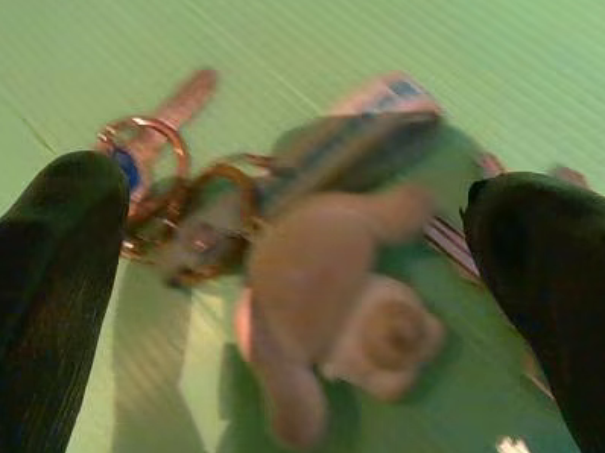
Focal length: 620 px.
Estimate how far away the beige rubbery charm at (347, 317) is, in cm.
11.6
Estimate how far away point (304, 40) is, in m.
0.165
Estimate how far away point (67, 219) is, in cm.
7.7
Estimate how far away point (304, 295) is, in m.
0.110
